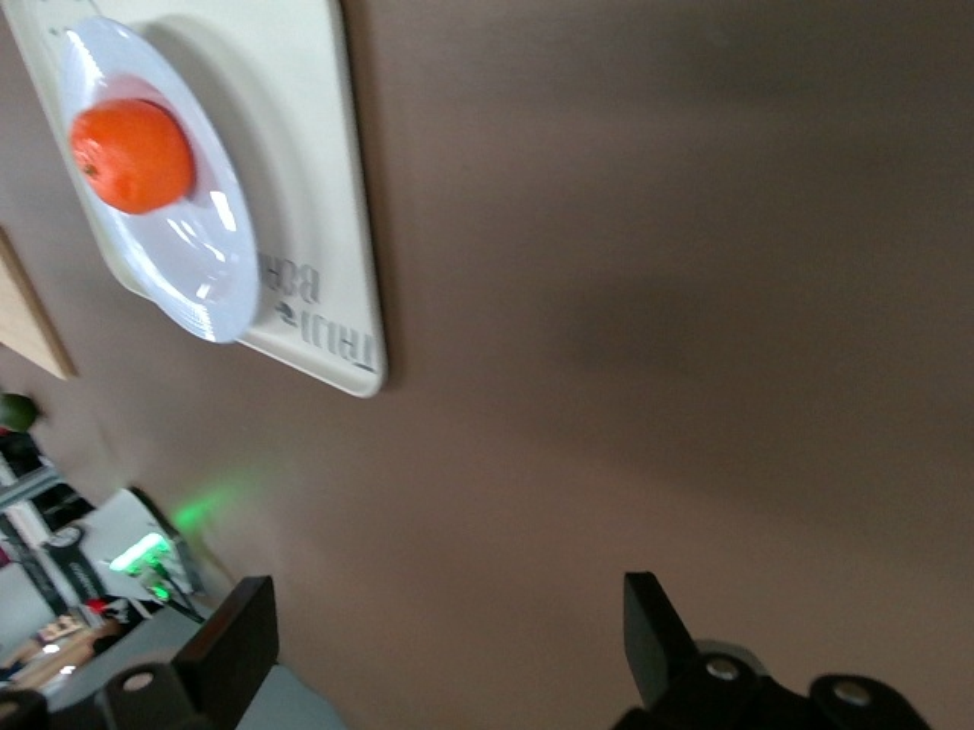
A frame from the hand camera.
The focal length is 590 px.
The breadth of the orange at (133, 155) is about 7 cm.
Seen from the camera, of the orange at (133, 155) and the cutting board at (28, 333) the further one is the cutting board.
Judging by eye, the plate at (190, 250) is 48 cm from the camera.
